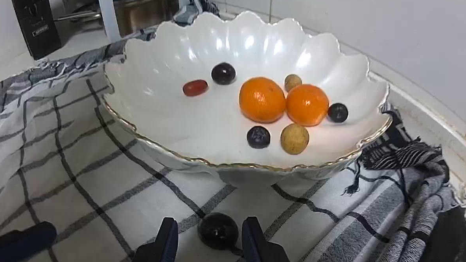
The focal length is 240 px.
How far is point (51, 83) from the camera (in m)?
0.347
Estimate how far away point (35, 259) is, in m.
0.156
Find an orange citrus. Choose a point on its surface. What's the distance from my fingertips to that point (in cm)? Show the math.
Where the fingertips would meet: at (211, 225), depth ≈ 12.9 cm
Orange citrus: at (261, 98), depth ≈ 21.9 cm
Forward = object depth - fingertip depth = 21.9 - 12.9 = 9.0 cm
Right of the fingertips ≈ 4.8 cm
Down from the fingertips ≈ -9.3 cm
Distance = √(forward² + right² + down²) = √(9.0² + 4.8² + (-9.3)²) = 13.8 cm
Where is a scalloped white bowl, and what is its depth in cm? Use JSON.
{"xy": [198, 134], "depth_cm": 23.5}
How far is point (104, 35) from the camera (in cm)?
49.4
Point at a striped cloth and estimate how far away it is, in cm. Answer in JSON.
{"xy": [36, 149], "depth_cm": 24.1}
